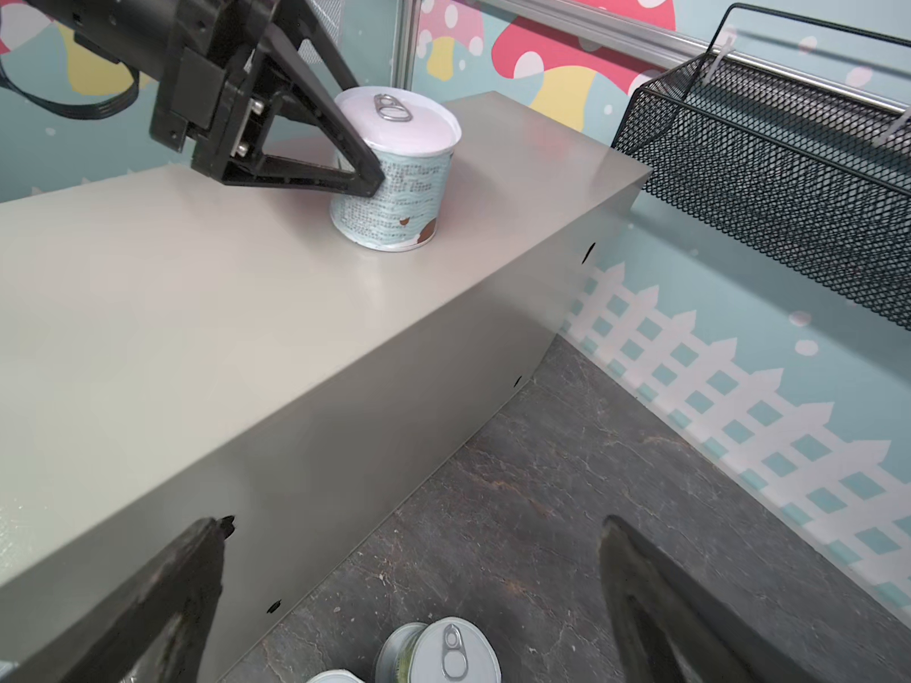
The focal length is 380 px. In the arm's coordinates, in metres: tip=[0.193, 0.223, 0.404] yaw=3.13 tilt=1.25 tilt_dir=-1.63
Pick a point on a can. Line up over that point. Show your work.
Can: pixel (409, 129)
Spot straight below the gripper: (385, 592)
Offset right in the picture ≈ 0.000 m
Offset up in the picture ≈ 0.188 m
Picture right, in the arm's axes = (cos(yaw), sin(yaw)) = (cos(3.13), sin(3.13)) = (-1.000, 0.012)
Picture up, in the arm's axes = (-sin(yaw), cos(yaw)) = (-0.012, -1.000)
Move = offset right × picture right + offset up × picture up = 0.000 × (-1.000, 0.012) + 0.188 × (-0.012, -1.000) = (-0.002, -0.188) m
Target = tip + move = (0.193, 0.223) + (-0.002, -0.188) = (0.191, 0.035) m
Distance to move = √((-0.002)² + (-0.188)²) = 0.188 m
Already lined up (within 0.02 m)? 0.188 ≥ 0.02, so no
